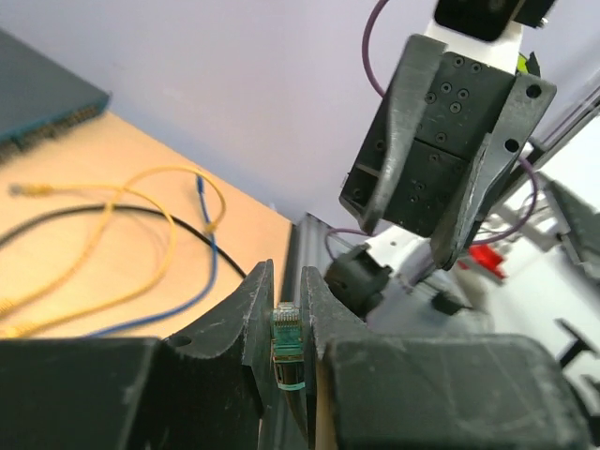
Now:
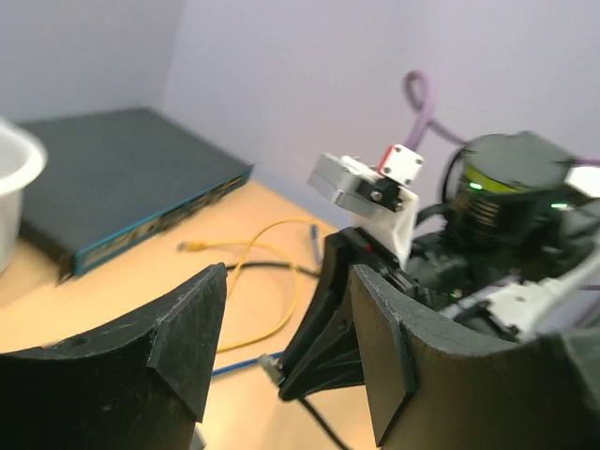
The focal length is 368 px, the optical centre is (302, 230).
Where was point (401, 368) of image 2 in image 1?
on the gripper
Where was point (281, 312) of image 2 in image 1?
[154, 266]
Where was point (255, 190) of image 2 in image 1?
[115, 126]
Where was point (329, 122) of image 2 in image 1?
[205, 53]
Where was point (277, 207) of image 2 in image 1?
[144, 148]
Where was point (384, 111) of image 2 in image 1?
[266, 49]
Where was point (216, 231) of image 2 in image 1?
[64, 172]
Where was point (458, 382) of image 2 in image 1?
on the gripper
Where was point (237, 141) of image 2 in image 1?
[88, 62]
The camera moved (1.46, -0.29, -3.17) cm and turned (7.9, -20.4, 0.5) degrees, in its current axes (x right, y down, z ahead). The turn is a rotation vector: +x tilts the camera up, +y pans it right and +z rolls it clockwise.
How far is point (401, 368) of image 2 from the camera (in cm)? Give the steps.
In image 1: it moves with the camera, so can't triangulate
Depth by eye ≈ 7.2 cm
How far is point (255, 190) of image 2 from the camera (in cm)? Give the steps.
In image 1: (115, 126)
Lens distortion: small
With the camera's turn undone = (115, 126) rotated by (-7.9, 20.4, -0.5) degrees = (262, 188)
Disparity in x = 262 − 255 = 7 px, too small to triangulate
Depth by eye ≈ 81.0 cm
